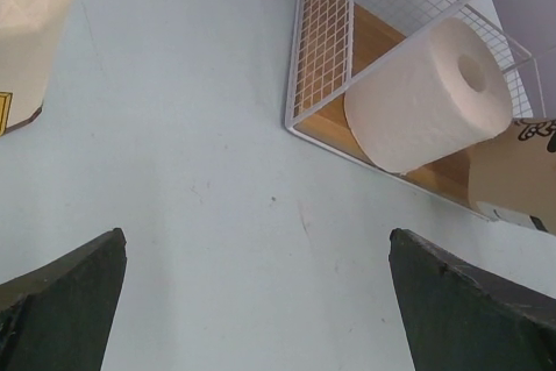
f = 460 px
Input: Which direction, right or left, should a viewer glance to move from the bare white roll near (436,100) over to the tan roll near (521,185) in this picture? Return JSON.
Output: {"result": "right"}
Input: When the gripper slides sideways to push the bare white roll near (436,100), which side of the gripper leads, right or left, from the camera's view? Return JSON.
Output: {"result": "right"}
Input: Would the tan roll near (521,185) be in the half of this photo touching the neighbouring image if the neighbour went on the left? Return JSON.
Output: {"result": "no"}
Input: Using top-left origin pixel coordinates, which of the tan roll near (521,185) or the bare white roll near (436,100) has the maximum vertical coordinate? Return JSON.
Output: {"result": "the tan roll"}
